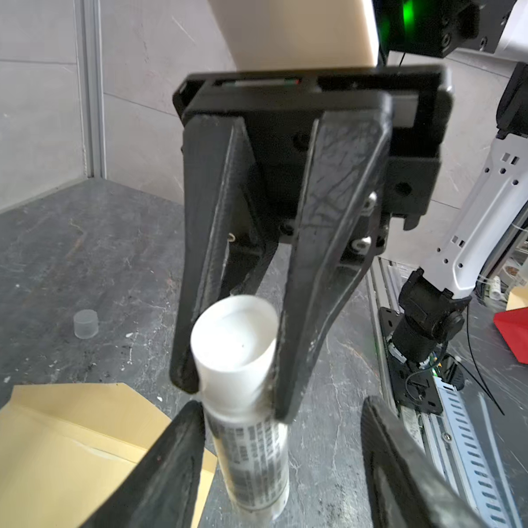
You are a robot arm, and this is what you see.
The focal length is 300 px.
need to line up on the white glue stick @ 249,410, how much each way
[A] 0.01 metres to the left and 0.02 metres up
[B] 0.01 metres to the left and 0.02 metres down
A
